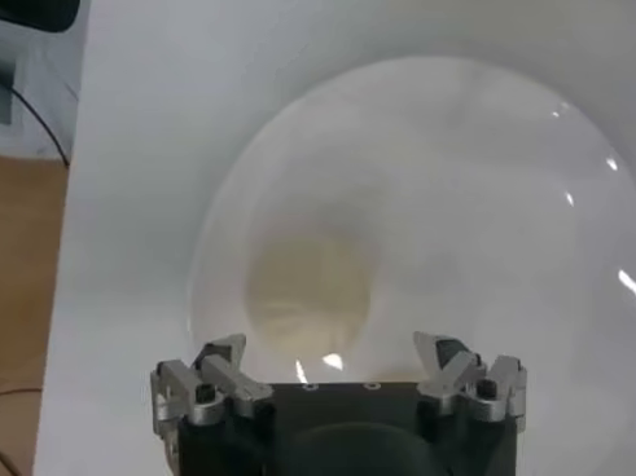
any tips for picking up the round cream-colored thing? Close the jaws gently around its sides, since it may be soft.
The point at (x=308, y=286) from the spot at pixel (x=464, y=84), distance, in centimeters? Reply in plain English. 15.9 centimeters or so.
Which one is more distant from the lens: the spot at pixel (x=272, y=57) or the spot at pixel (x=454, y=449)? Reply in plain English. The farther one is the spot at pixel (x=272, y=57).
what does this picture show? A wrist-camera view looking down past an open two-jaw gripper at a shiny white plate on a white table, with a blurry cream-colored round item on the plate.
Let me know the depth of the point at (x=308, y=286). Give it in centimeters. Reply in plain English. I'd estimate 27.8 centimeters.
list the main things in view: gripper, white plate, pale round item, table, cables
